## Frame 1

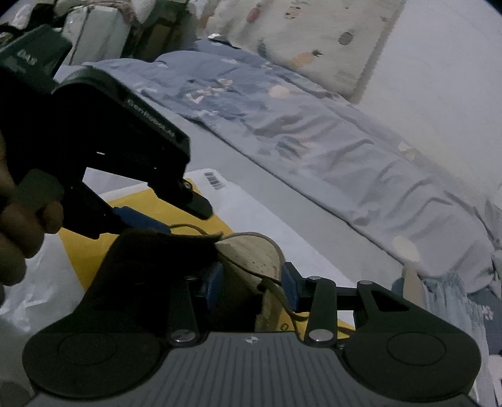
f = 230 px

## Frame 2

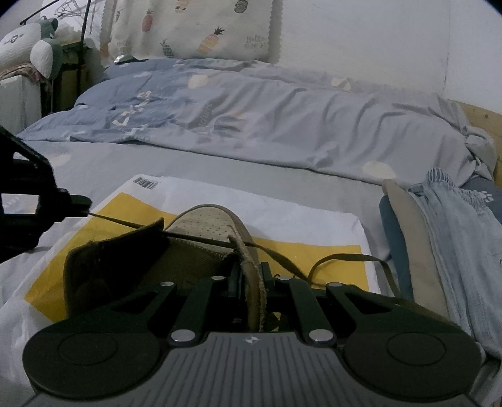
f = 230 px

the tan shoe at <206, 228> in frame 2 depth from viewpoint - 190 mm
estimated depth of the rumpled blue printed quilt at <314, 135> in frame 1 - 719 mm
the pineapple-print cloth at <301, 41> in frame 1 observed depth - 1002 mm
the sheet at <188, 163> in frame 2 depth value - 458 mm
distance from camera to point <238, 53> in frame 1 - 1094 mm
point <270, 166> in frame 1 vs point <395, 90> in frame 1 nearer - Point <270, 166> in frame 1
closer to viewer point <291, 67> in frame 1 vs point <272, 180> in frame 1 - Point <272, 180> in frame 1
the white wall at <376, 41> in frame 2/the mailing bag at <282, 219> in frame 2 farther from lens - The white wall
